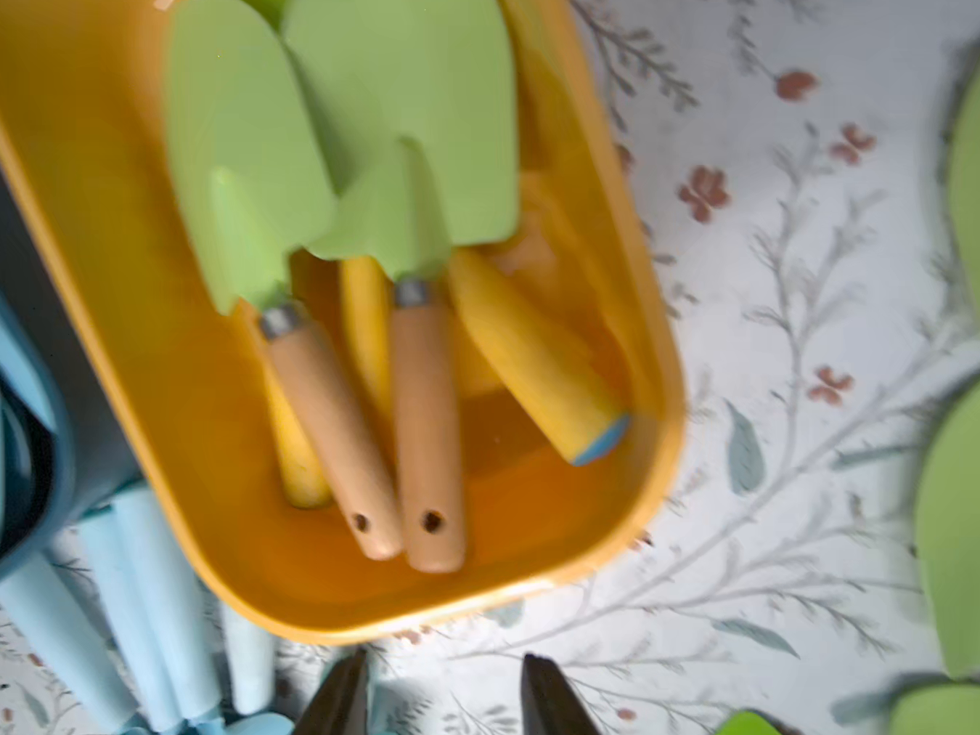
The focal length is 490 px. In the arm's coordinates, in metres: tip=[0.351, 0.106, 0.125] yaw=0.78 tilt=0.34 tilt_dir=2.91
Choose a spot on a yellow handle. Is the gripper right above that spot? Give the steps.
Yellow handle: at (551, 380)
Where the gripper would land: (493, 527)
Error right in the image ~ 0.017 m
Error up in the image ~ 0.047 m
Image right, in the arm's axes = (cos(yaw), sin(yaw)) = (cos(0.78), sin(0.78)) = (0.711, 0.703)
Image up, in the arm's axes = (-sin(yaw), cos(yaw)) = (-0.703, 0.711)
Move = error right * image right + error up * image up = 0.017 * (0.711, 0.703) + 0.047 * (-0.703, 0.711) = (-0.021, 0.045) m
Target = tip + move = (0.351, 0.106) + (-0.021, 0.045) = (0.330, 0.151) m
Distance to move = sqrt((-0.021)**2 + 0.045**2) = 0.050 m
Lined up (within 0.02 m)? 0.050 >= 0.02, so no
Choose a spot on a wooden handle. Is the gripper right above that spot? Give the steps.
Wooden handle: at (425, 383)
Where the gripper would land: (493, 527)
Error right in the image ~ -0.022 m
Error up in the image ~ 0.046 m
Image right, in the arm's axes = (cos(yaw), sin(yaw)) = (cos(0.78), sin(0.78)) = (0.711, 0.703)
Image up, in the arm's axes = (-sin(yaw), cos(yaw)) = (-0.703, 0.711)
Move = error right * image right + error up * image up = -0.022 * (0.711, 0.703) + 0.046 * (-0.703, 0.711) = (-0.048, 0.017) m
Target = tip + move = (0.351, 0.106) + (-0.048, 0.017) = (0.303, 0.123) m
Distance to move = sqrt((-0.048)**2 + 0.017**2) = 0.051 m
Lined up (within 0.02 m)? 0.051 >= 0.02, so no
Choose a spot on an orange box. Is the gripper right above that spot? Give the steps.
Orange box: at (57, 49)
Where the gripper would land: (493, 527)
Error right in the image ~ -0.151 m
Error up in the image ~ 0.148 m
Image right, in the arm's axes = (cos(yaw), sin(yaw)) = (cos(0.78), sin(0.78)) = (0.711, 0.703)
Image up, in the arm's axes = (-sin(yaw), cos(yaw)) = (-0.703, 0.711)
Move = error right * image right + error up * image up = -0.151 * (0.711, 0.703) + 0.148 * (-0.703, 0.711) = (-0.211, -0.001) m
Target = tip + move = (0.351, 0.106) + (-0.211, -0.001) = (0.140, 0.105) m
Distance to move = sqrt((-0.211)**2 + (-0.001)**2) = 0.211 m
Lined up (within 0.02 m)? 0.211 >= 0.02, so no
